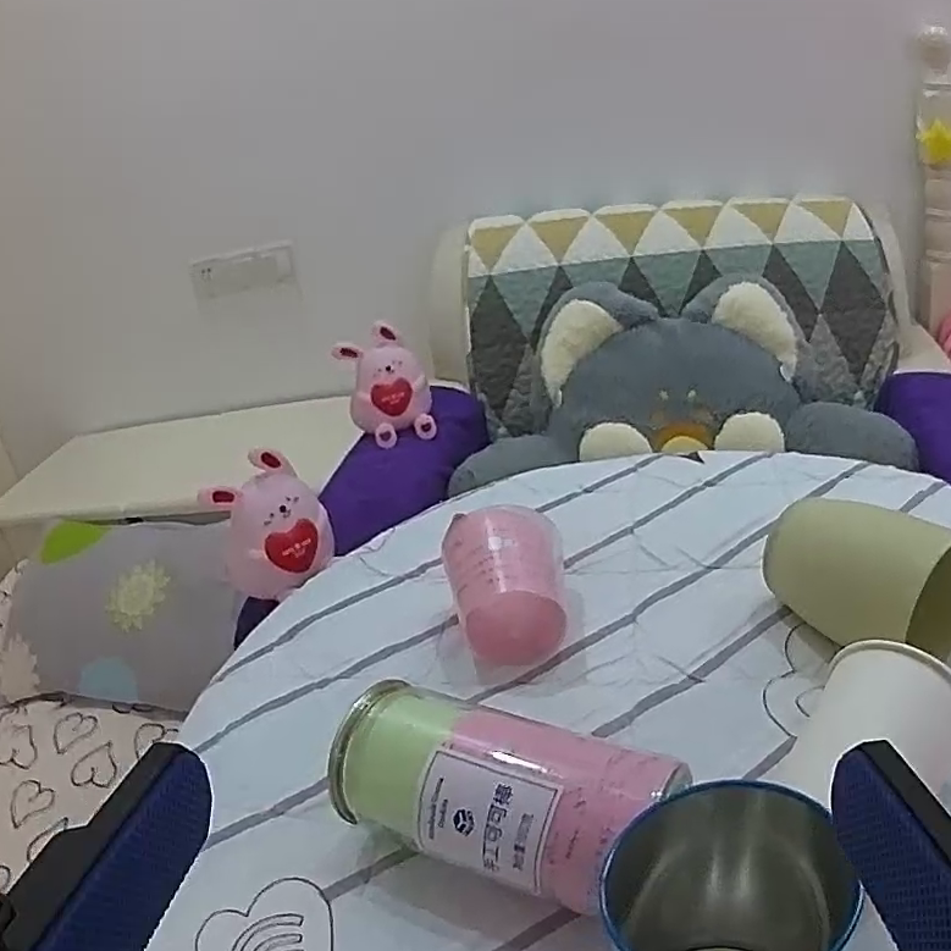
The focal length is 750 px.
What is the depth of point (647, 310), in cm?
97.8
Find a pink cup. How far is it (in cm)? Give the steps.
Pixel: (502, 551)
Edge pixels: (498, 507), (510, 664)
Span in pixels = sqrt((510 - 498)^2 + (664 - 507)^2) = 157 px
Actual span: about 8.4 cm
Distance from the camera = focal length * actual span / span in pixels = 750 * 8.4 / 157 = 40.1 cm
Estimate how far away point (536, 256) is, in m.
1.096
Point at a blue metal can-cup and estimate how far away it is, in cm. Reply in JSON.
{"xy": [731, 899], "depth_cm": 19.4}
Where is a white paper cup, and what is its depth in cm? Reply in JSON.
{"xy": [895, 695], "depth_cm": 25.0}
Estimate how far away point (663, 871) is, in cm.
18.8
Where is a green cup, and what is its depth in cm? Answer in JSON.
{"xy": [861, 573], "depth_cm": 32.5}
